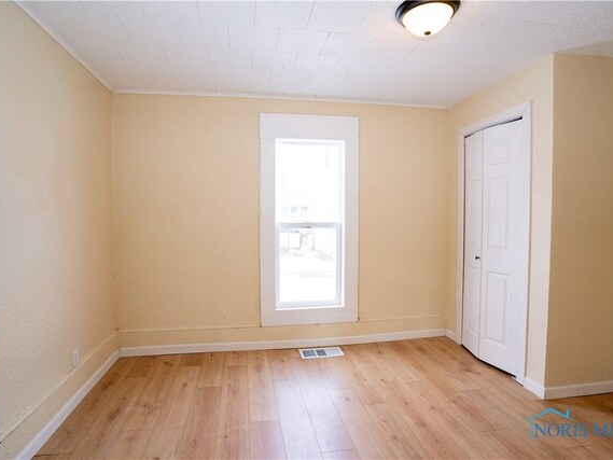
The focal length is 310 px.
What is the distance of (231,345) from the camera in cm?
314

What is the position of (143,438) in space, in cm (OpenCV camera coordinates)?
(-100, 129, 190)

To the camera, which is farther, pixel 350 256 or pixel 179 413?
pixel 350 256

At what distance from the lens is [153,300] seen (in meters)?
3.02

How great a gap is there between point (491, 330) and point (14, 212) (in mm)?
3658

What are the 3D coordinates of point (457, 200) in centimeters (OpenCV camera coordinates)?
(159, -31, 334)

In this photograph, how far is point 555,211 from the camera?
235 centimetres

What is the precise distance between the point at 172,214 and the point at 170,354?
1373mm

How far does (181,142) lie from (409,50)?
7.00 ft

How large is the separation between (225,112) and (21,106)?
5.35ft

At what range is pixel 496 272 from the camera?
287 centimetres

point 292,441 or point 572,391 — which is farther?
point 572,391

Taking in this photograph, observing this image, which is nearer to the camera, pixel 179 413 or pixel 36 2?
pixel 36 2

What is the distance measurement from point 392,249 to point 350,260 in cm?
49

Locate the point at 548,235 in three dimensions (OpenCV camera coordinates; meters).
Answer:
(1.80, 0.04, 2.37)

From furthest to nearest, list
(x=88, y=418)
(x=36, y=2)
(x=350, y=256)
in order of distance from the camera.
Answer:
(x=350, y=256)
(x=88, y=418)
(x=36, y=2)

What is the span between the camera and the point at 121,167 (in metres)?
2.92

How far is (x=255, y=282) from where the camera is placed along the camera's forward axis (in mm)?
3182

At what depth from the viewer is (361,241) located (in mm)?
3362

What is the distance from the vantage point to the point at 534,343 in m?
2.49

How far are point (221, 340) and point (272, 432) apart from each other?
1.32m

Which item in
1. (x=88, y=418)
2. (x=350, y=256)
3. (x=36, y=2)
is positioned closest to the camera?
(x=36, y=2)

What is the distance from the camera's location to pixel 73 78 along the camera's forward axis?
225cm
